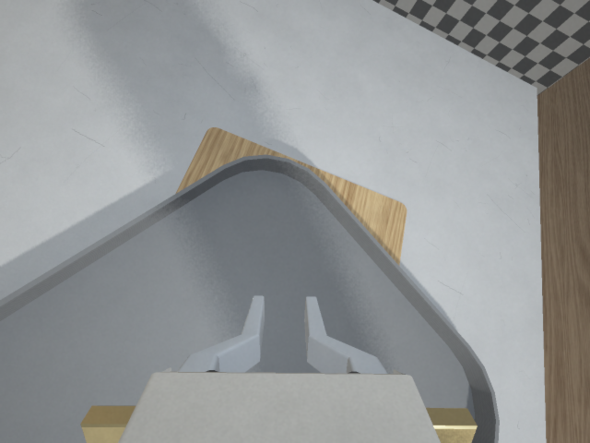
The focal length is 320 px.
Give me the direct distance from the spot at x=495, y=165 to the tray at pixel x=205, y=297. Roughly 378 mm
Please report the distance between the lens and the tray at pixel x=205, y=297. Roughly 249 mm
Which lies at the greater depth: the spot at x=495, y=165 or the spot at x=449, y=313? The spot at x=495, y=165
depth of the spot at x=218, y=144 Roughly 302 mm
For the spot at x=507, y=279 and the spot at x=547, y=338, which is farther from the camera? The spot at x=547, y=338
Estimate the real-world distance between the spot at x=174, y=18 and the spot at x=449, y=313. Roughly 414 mm
